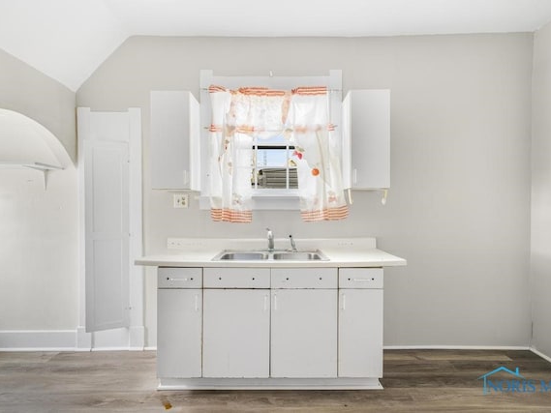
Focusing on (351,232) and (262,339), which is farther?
(351,232)

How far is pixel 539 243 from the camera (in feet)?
9.66

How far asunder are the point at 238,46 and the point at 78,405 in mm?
2741

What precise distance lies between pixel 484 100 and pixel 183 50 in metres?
2.45

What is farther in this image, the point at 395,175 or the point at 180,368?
the point at 395,175

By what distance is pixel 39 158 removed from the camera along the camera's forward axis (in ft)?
9.92

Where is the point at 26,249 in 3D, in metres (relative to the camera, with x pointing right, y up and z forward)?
(-2.01, -0.34, 3.06)

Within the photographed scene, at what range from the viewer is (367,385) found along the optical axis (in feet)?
7.99

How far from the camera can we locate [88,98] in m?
3.04

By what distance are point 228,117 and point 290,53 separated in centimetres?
81

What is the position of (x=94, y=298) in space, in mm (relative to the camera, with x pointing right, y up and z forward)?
(-1420, -722, 2973)

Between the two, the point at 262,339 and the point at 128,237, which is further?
the point at 128,237

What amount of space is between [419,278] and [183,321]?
74.5 inches

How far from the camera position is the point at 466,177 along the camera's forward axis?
9.99 ft

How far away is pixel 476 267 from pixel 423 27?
1.95 m

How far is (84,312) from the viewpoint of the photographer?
304 cm

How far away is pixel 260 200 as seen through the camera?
302 centimetres

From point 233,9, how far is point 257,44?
1.40 feet

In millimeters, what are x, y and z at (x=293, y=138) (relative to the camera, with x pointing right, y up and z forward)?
(136, 498, 2779)

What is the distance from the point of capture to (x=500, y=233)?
3.05 meters

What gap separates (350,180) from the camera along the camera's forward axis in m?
2.68
